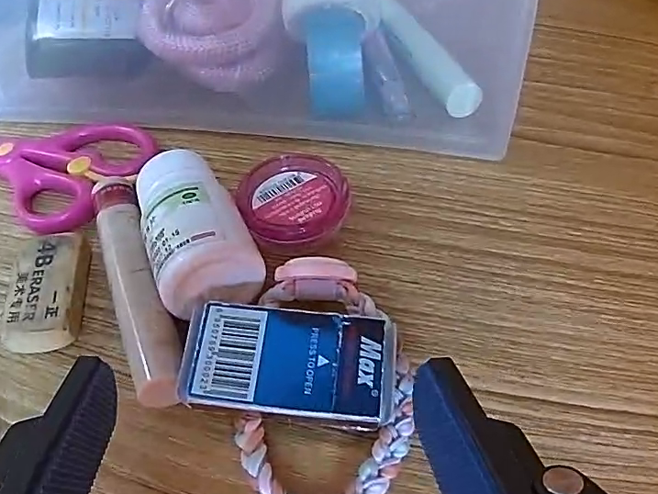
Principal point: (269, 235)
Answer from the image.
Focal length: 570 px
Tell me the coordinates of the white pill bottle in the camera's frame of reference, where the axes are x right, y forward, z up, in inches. (-0.7, 5.9, 0.0)
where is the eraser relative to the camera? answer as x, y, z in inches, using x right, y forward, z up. (-2.6, 6.4, -0.8)
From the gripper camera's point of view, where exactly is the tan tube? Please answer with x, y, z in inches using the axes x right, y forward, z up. (-1.3, 5.8, -0.9)
